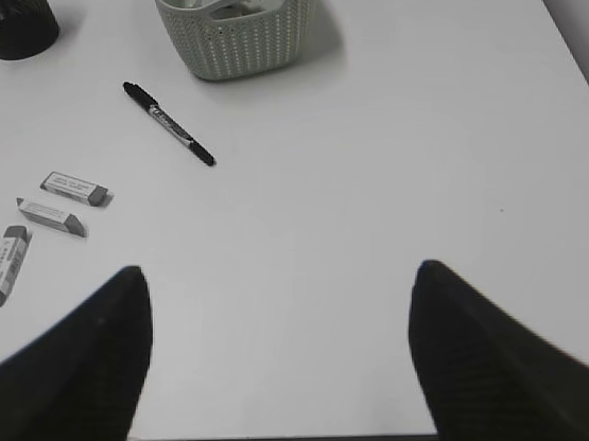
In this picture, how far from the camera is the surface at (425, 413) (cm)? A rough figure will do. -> I'd say 33 centimeters.
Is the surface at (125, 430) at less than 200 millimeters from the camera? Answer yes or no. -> Yes
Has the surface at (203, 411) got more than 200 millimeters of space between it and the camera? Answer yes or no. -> Yes
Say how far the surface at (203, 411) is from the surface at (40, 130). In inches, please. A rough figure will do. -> About 12 inches apart.
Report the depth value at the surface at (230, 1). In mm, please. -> The camera is 449 millimeters from the surface at (230, 1).
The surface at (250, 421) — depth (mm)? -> 330 millimeters or so.
